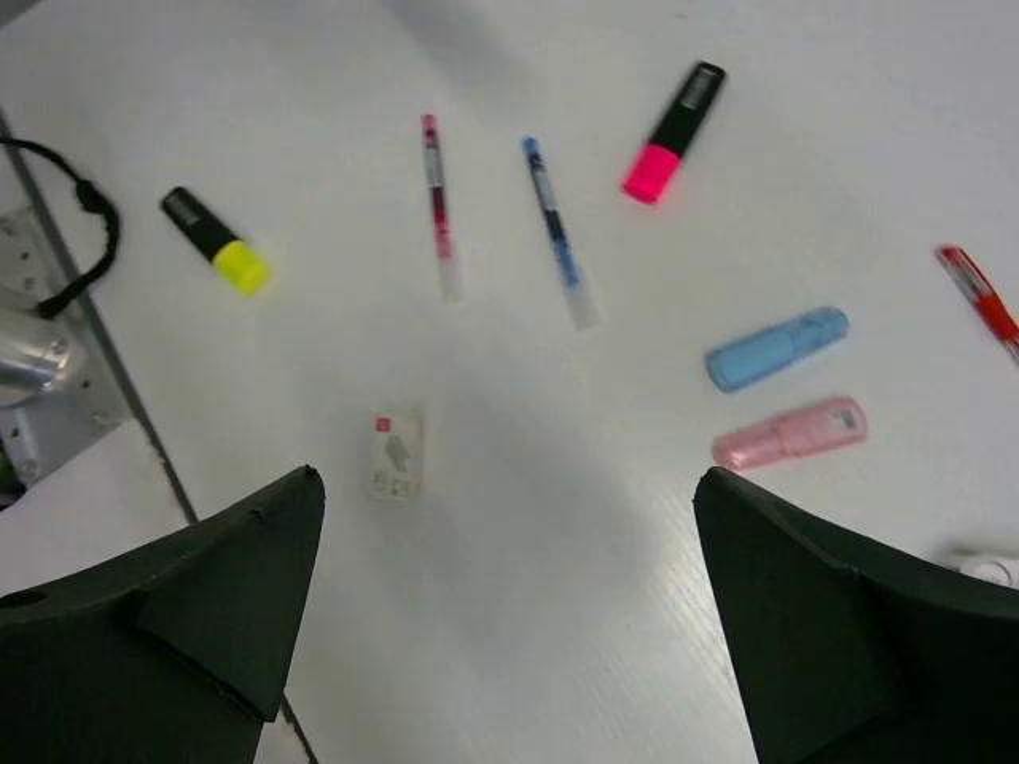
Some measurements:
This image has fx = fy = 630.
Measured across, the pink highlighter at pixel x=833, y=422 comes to 2.7 centimetres.
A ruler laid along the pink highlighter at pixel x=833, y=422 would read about 8.7 centimetres.
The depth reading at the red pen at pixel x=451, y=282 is 41.9 centimetres.
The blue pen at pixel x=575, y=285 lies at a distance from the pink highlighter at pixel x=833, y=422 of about 17.5 centimetres.
